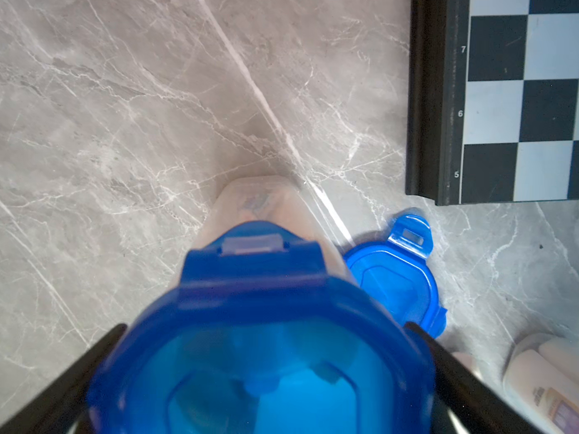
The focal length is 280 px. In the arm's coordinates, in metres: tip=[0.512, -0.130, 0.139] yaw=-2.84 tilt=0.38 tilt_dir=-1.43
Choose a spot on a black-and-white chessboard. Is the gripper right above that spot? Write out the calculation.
Black-and-white chessboard: at (569, 63)
Going straight down, the gripper lands at: (257, 234)
Gap right in the image ≈ 0.190 m
Gap up in the image ≈ 0.107 m
Image right, in the arm's axes = (cos(yaw), sin(yaw)) = (cos(-2.84), sin(-2.84)) = (-0.955, -0.297)
Image up, in the arm's axes = (-sin(yaw), cos(yaw)) = (0.297, -0.955)
Move = gap right * image right + gap up * image up = 0.190 * (-0.955, -0.297) + 0.107 * (0.297, -0.955) = (-0.150, -0.159) m
Goal = tip + move = (0.512, -0.130) + (-0.150, -0.159) = (0.362, -0.289) m
Distance to move = sqrt((-0.150)^2 + (-0.159)^2) = 0.219 m
Lined up (within 0.02 m)? 0.219 >= 0.02, so no
